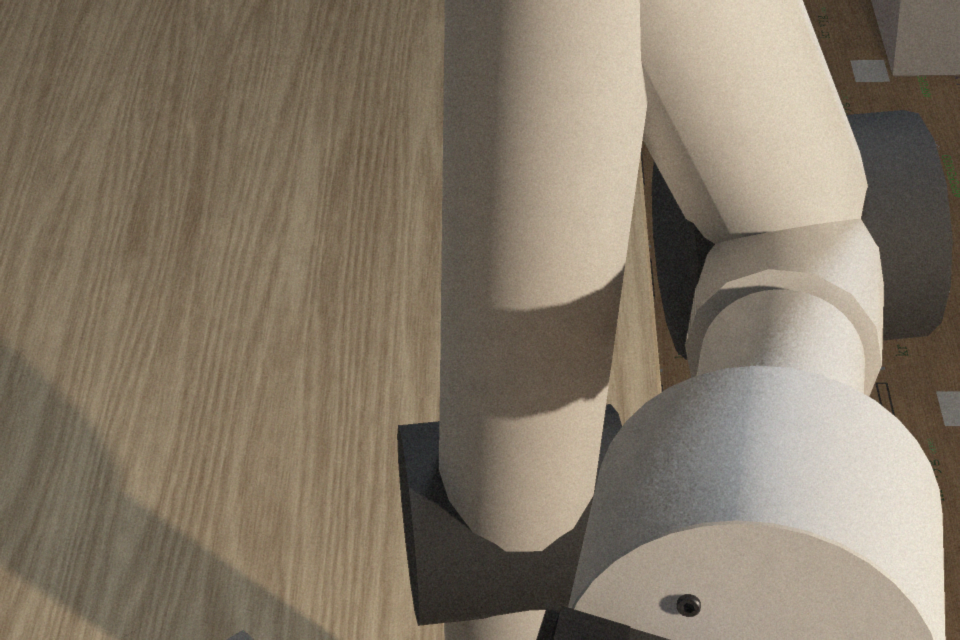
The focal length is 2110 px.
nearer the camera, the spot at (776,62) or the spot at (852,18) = the spot at (776,62)
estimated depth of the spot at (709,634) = 431 mm
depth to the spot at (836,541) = 415 mm
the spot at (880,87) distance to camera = 2649 mm
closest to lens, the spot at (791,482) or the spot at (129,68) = the spot at (791,482)
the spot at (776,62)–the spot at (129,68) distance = 829 mm
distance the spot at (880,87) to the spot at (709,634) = 2293 mm
